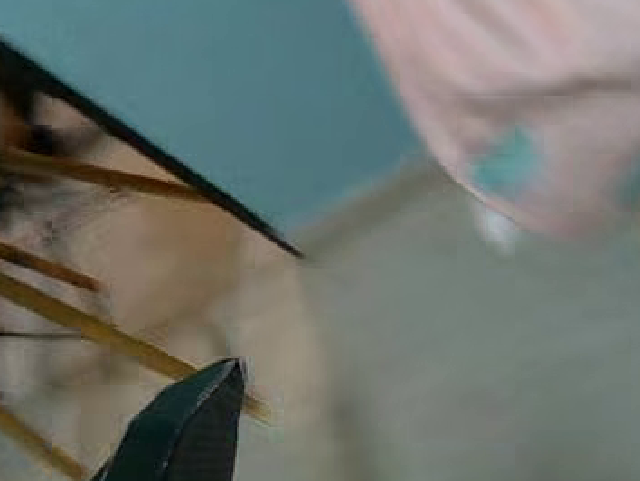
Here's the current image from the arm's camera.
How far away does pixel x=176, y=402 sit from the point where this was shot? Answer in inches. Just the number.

3.6

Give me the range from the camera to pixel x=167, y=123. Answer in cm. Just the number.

79.6

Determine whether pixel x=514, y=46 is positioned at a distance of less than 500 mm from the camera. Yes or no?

yes

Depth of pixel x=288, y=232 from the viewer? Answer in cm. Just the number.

93.5

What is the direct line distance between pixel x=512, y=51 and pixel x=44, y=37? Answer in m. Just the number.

0.588

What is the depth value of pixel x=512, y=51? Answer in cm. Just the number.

21.3

